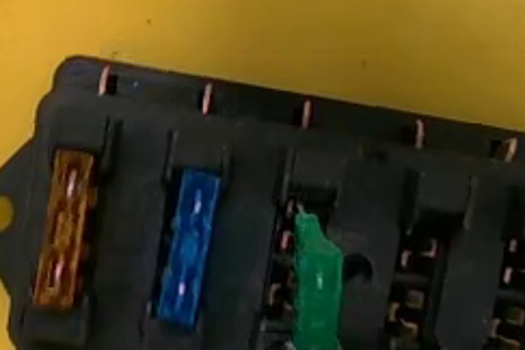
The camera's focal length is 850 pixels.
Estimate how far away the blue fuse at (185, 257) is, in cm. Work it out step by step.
Real size ≈ 2.1 cm
Edge pixels: (173, 324), (202, 169)
Size in pixels = √((202 - 173)² + (324 - 169)²) = 158 px
Distance from the camera = focal length × real size / size in pixels = 850 × 2.1 / 158 = 11.3 cm
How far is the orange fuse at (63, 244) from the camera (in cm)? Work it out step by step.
Real size ≈ 2.1 cm
Edge pixels: (53, 309), (78, 151)
Size in pixels = √((78 - 53)² + (309 - 151)²) = 160 px
Distance from the camera = focal length × real size / size in pixels = 850 × 2.1 / 160 = 11.2 cm
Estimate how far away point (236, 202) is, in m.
0.12
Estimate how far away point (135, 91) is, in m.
0.13
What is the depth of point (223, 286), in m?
0.12
